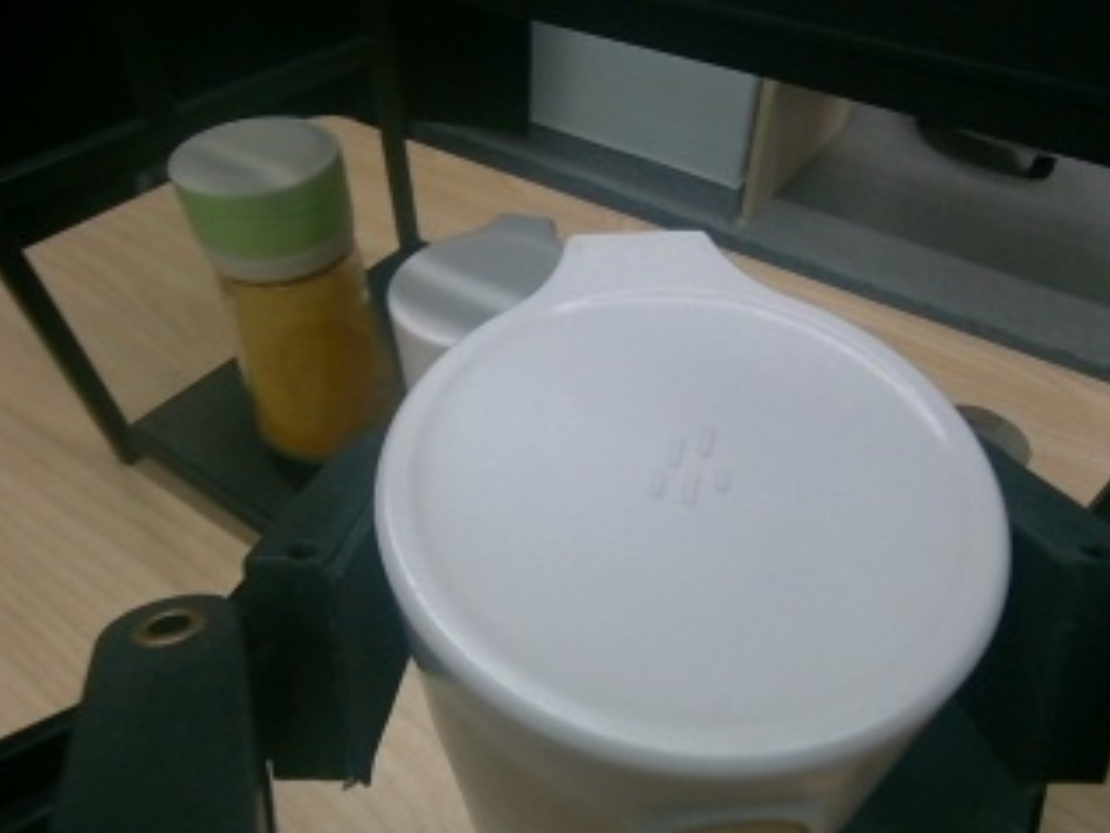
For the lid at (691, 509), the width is 6.0 cm.
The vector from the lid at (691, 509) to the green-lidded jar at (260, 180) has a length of 23.3 cm.
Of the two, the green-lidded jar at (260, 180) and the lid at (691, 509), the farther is the green-lidded jar.
